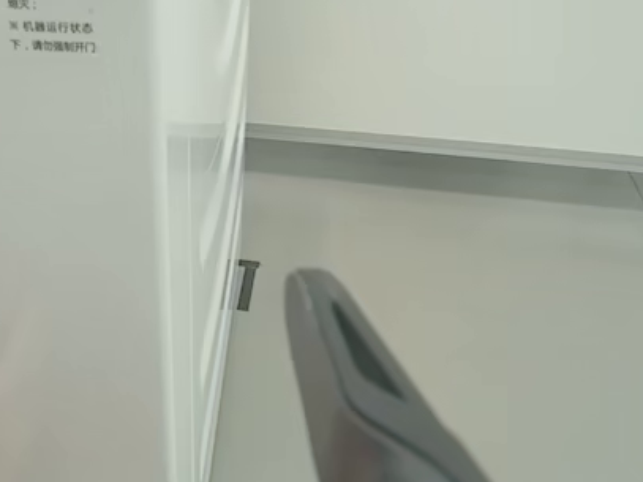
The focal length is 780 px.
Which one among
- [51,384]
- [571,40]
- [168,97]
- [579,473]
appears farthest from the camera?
[571,40]

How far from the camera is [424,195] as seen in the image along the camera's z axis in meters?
0.936

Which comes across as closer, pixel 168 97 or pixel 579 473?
pixel 168 97

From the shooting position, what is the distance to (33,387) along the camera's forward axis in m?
0.319

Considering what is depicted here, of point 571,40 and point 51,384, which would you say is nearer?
point 51,384

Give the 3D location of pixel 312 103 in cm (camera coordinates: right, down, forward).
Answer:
(-1.1, -14.9, 86.8)

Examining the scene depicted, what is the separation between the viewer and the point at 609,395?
730 millimetres

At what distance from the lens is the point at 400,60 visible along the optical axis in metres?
0.837

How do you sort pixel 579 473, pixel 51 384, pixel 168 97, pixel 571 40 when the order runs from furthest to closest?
pixel 571 40
pixel 579 473
pixel 51 384
pixel 168 97

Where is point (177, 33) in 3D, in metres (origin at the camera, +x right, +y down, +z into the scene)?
(-0.045, -0.067, 0.247)

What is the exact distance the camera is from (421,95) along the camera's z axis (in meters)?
0.864

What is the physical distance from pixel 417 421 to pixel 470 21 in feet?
2.541

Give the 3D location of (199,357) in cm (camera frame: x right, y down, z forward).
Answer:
(-6.1, 5.9, 39.8)

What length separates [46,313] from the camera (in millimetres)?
293

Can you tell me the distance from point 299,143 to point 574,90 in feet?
0.990

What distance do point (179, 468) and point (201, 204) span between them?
124 mm

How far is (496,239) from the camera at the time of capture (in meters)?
0.889

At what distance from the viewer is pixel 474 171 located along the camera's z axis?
0.988 m

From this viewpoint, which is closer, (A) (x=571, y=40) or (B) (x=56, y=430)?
(B) (x=56, y=430)

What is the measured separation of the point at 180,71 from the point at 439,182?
720 mm

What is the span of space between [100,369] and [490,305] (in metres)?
0.547

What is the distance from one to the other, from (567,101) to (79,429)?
0.675 m

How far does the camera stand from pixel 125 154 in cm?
25.0
